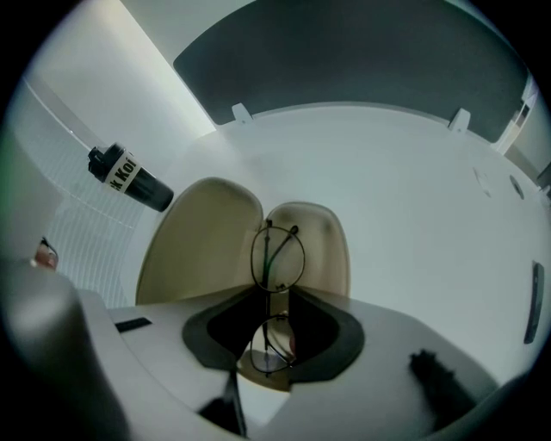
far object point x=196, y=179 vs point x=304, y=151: Point x=196, y=179
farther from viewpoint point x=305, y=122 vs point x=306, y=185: Point x=305, y=122
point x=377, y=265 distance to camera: 8.5 centimetres
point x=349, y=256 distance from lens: 10.8 centimetres
